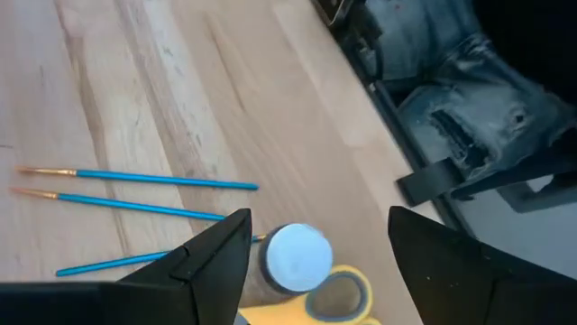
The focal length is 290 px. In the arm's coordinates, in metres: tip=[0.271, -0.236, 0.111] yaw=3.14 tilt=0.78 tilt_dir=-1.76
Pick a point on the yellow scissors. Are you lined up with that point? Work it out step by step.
Yellow scissors: pixel (291, 312)
Going straight down, the gripper lands at: (307, 226)
Offset right in the image ≈ 0.008 m, ignoring height (the point only appears left of the landing spot because of the viewpoint)
Offset up in the image ≈ -0.038 m
Image right, in the arm's axes = (cos(yaw), sin(yaw)) = (cos(3.14), sin(3.14)) = (-1.000, 0.002)
Image up, in the arm's axes = (-sin(yaw), cos(yaw)) = (-0.002, -1.000)
Move = offset right × image right + offset up × image up = 0.008 × (-1.000, 0.002) + (-0.038) × (-0.002, -1.000) = (-0.008, 0.038) m
Target = tip + move = (0.271, -0.236) + (-0.008, 0.038) = (0.263, -0.198) m
Length of the move = √((-0.008)² + 0.038²) = 0.039 m
Lined up (within 0.02 m)? 0.039 ≥ 0.02, so no
